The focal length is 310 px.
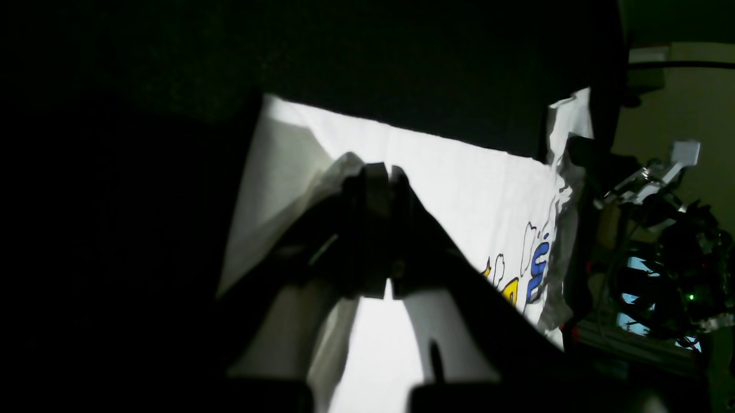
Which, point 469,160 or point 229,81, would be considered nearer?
point 229,81

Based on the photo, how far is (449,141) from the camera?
0.664 ft

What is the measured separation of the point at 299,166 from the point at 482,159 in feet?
0.55

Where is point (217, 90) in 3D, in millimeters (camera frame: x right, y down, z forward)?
(-48, -37, 95)

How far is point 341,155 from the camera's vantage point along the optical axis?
13.6cm

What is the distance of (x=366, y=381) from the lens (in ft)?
0.55

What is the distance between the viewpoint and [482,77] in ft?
0.74

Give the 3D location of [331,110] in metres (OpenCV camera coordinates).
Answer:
(-0.018, -0.041, 0.128)

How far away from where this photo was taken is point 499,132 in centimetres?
25.9

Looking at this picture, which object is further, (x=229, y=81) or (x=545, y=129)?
(x=545, y=129)

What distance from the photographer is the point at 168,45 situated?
0.08 m

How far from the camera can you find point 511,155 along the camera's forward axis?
0.29 m

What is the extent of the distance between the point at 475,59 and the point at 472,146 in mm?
59

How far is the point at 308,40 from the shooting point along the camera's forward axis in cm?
11.6

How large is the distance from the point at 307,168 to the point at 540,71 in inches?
12.00

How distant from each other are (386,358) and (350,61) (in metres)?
0.16

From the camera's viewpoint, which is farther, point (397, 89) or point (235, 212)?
point (397, 89)

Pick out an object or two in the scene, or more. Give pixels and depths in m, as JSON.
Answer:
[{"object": "cloth", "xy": [471, 189], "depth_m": 0.235}]
